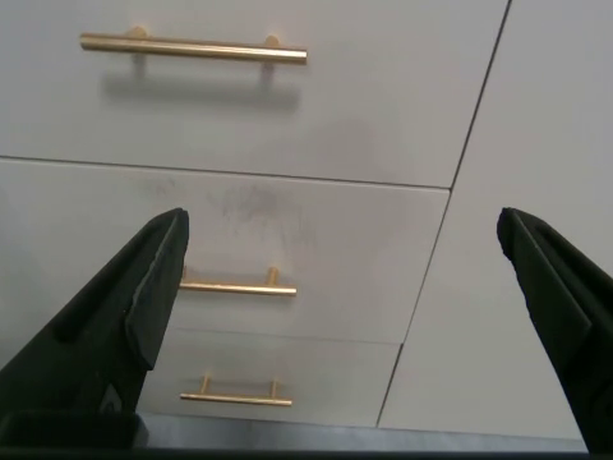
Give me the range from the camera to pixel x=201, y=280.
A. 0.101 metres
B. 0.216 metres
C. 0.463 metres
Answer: C
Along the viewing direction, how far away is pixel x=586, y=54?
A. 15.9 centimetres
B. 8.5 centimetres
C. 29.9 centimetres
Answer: C
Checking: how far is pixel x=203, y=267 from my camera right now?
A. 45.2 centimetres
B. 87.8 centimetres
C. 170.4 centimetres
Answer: A
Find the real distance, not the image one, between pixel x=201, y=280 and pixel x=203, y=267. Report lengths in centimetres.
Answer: 1.9 centimetres
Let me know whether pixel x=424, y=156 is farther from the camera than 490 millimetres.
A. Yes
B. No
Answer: B
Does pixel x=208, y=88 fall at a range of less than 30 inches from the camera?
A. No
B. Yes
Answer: B
